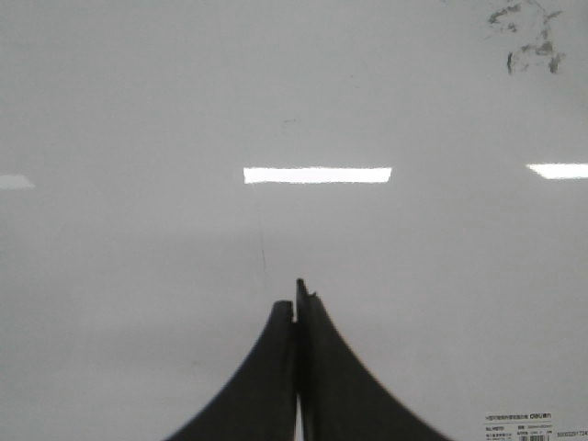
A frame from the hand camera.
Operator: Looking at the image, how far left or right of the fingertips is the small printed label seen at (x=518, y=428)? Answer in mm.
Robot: That's 169 millimeters right.
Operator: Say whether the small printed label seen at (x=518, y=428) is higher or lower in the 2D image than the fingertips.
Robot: The small printed label seen at (x=518, y=428) is lower in the 2D image.
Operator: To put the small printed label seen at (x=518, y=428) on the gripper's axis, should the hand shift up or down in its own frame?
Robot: Move down.
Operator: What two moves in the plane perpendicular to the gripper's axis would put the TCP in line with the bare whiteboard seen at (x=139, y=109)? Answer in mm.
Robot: The gripper should go 111 millimeters left and 25 millimeters up.
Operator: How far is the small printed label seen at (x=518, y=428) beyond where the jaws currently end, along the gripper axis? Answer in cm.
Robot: Still 17.1 centimeters.
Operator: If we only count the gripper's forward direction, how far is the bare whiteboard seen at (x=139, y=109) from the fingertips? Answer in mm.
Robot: 223 millimeters along the approach axis.
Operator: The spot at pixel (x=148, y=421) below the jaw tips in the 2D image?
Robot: Yes.
